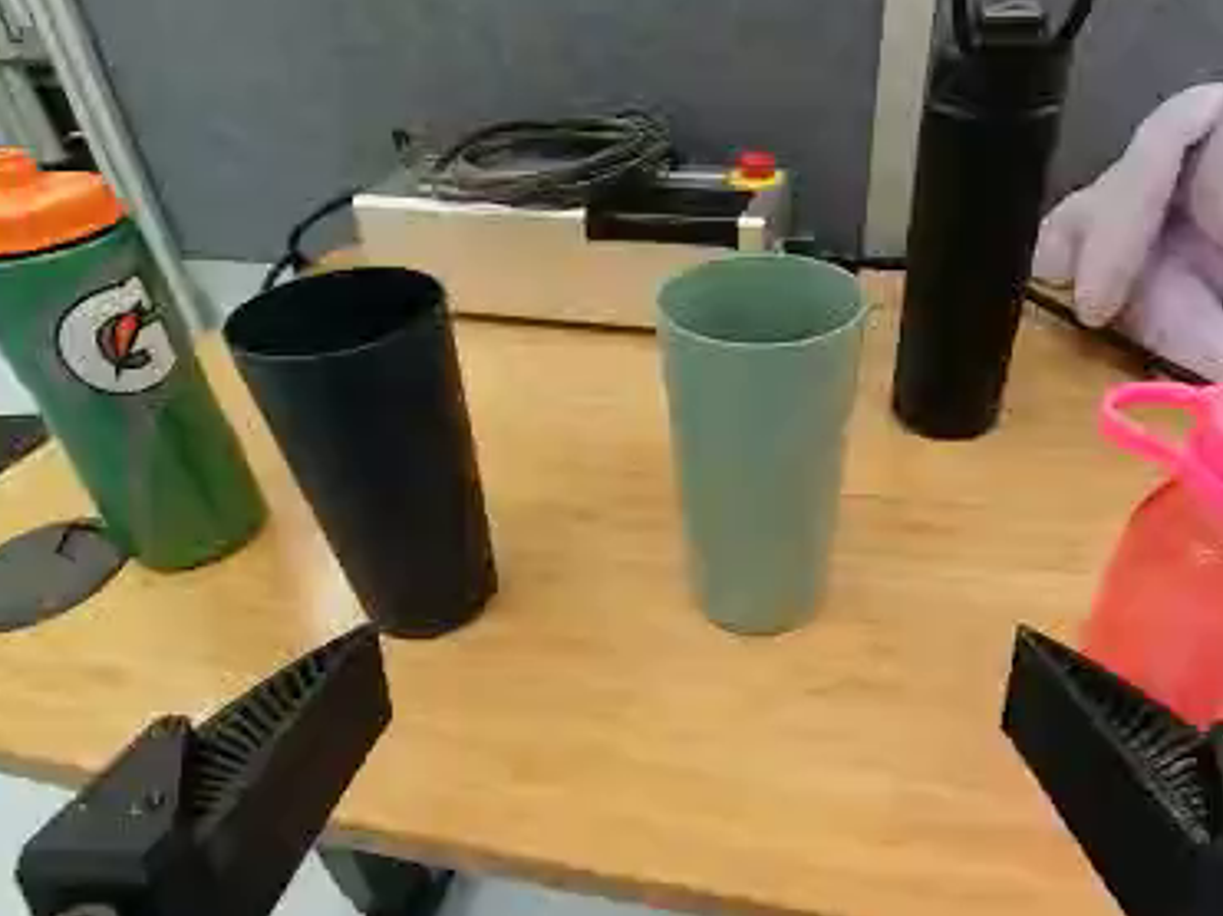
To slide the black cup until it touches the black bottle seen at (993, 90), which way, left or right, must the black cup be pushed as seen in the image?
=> right
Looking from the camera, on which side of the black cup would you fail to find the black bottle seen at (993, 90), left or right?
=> left
